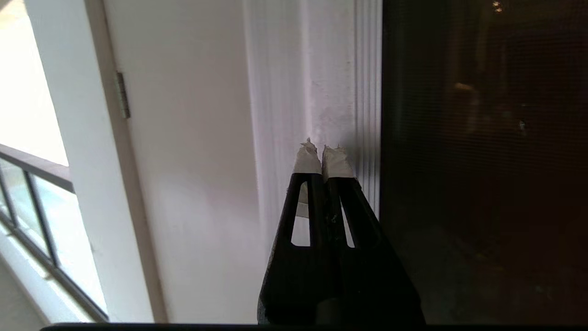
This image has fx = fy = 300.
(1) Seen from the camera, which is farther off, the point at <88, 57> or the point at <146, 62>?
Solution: the point at <88, 57>
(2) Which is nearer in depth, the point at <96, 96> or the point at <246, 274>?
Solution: the point at <246, 274>
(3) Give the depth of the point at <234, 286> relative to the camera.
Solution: about 600 mm
